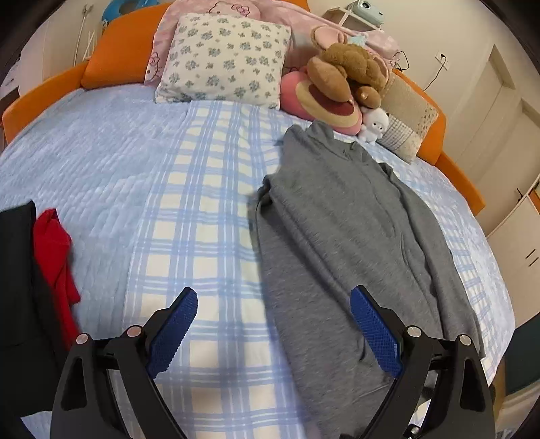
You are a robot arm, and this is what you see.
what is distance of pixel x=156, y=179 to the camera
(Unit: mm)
~274 millimetres.

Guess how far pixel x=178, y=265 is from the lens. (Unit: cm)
~21.4 centimetres.

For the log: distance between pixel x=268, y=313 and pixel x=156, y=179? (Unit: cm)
~24.9 centimetres.

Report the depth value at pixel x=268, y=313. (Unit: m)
~0.215 metres.

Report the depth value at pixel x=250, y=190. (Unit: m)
~0.323 metres.

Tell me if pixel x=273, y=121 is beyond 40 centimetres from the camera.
Yes.

